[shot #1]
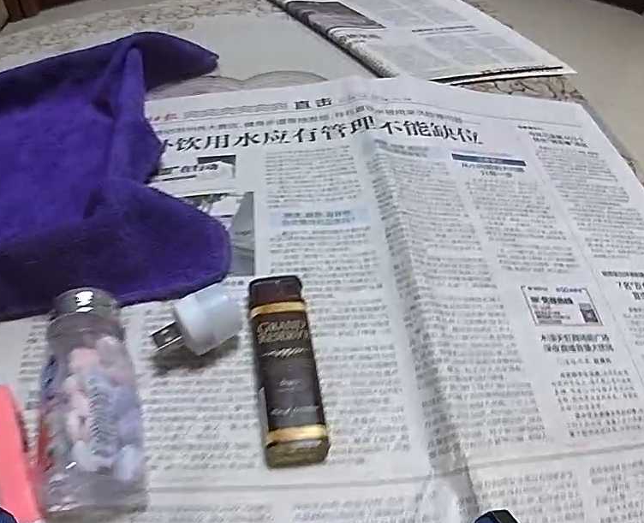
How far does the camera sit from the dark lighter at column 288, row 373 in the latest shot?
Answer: 19 centimetres.
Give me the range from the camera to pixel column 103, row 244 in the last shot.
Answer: 21 centimetres.
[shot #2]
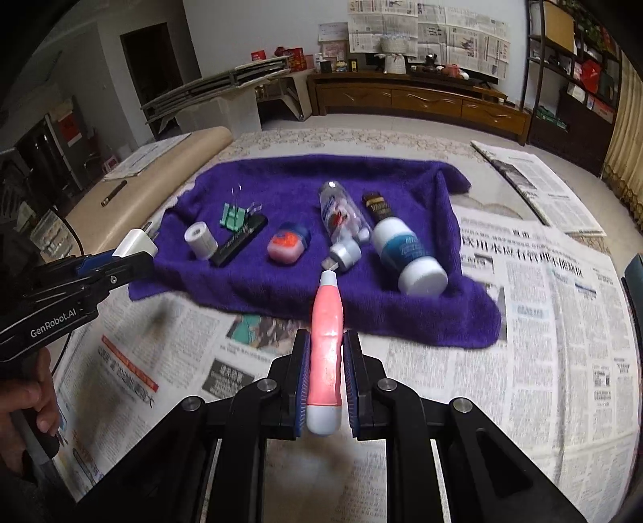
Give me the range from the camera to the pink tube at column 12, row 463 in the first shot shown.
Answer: 16 centimetres.
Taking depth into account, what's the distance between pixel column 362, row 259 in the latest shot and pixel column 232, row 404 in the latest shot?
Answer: 18 centimetres.
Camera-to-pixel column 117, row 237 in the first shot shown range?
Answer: 21 centimetres.
